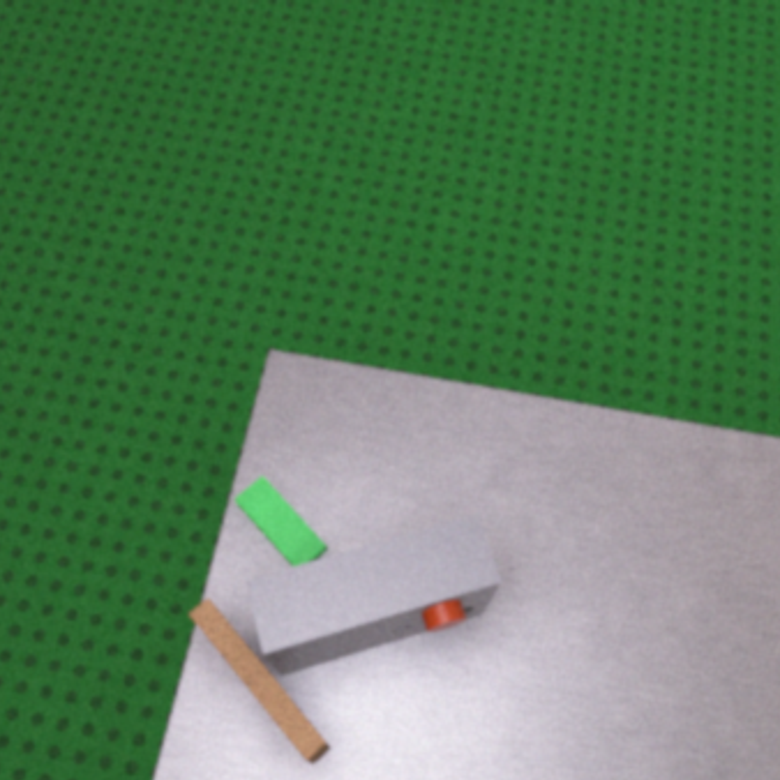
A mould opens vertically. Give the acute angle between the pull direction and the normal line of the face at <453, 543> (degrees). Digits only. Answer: 0
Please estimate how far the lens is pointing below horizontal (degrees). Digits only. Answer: 65
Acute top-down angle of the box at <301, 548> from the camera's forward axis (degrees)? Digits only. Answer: 45
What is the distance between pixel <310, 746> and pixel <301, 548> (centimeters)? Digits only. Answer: 19
